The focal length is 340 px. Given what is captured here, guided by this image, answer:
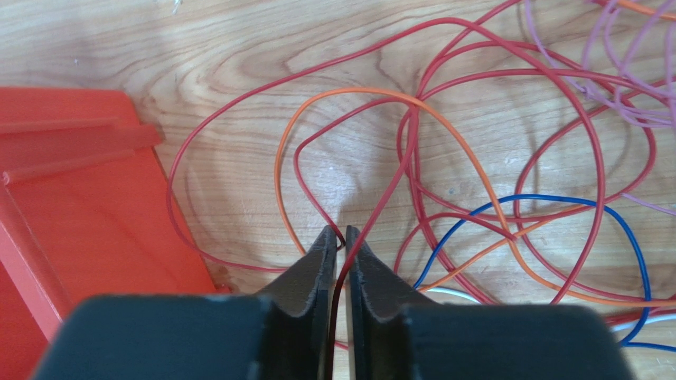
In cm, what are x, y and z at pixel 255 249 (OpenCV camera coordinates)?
(-4.4, 2.9, 17.5)

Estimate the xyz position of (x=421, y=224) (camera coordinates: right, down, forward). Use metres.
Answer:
(0.035, 0.014, 0.151)

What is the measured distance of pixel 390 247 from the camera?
15.9cm

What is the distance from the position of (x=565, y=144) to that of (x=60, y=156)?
7.31 inches

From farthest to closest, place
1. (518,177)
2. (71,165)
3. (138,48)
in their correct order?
(138,48), (518,177), (71,165)

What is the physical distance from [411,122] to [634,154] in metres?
0.084

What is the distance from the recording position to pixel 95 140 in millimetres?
132

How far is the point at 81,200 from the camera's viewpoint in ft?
0.409

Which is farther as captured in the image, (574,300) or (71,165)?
(574,300)

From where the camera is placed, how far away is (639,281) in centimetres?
14.0

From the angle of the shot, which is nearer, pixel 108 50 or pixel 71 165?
pixel 71 165

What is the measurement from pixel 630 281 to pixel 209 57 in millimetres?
205

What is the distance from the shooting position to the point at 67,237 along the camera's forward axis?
116 mm

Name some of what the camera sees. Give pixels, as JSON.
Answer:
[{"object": "red cable", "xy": [399, 175]}]

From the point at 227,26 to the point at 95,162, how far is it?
7.8 cm

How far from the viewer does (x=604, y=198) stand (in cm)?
12.9

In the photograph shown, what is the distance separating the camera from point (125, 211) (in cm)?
14.3

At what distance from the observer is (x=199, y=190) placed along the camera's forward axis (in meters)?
0.173
